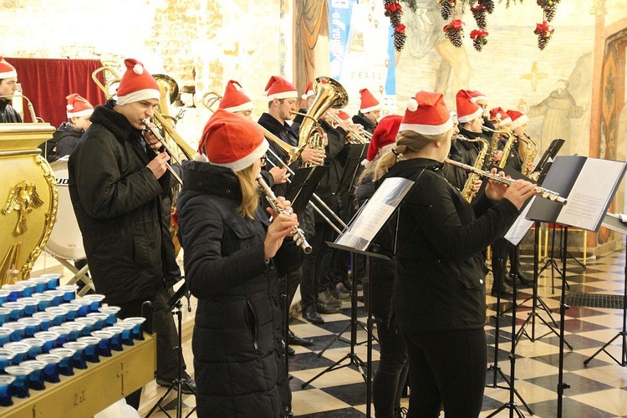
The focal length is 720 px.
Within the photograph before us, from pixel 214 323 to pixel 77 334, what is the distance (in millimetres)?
483

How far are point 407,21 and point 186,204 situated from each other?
9890 millimetres

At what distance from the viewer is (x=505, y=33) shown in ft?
38.8

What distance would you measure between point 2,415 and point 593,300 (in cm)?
707

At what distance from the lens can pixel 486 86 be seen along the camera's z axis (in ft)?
38.9

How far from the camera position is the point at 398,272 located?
3055 millimetres

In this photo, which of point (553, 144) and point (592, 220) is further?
point (553, 144)

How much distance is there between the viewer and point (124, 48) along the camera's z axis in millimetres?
10484

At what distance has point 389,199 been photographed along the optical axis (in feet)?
9.17

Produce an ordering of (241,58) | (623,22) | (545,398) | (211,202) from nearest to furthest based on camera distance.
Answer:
1. (211,202)
2. (545,398)
3. (241,58)
4. (623,22)

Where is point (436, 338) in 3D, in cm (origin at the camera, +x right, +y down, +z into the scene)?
(49, 51, 287)

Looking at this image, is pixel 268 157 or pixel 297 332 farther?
pixel 297 332

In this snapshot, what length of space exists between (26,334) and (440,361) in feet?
5.08

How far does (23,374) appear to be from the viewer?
7.04 ft

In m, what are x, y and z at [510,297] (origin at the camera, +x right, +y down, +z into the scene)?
(2.19, 0.98, 8.00)

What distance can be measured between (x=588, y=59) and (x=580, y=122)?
3.26ft

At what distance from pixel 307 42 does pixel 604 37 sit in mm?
5024

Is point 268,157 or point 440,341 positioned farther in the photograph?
point 268,157

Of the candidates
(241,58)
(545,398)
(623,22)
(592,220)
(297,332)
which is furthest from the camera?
(623,22)

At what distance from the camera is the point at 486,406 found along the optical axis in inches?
181

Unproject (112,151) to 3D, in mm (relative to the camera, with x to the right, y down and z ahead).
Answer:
(-1024, -292, 3662)

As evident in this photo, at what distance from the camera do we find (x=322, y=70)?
32.3ft

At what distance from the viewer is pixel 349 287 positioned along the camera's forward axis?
8.02m
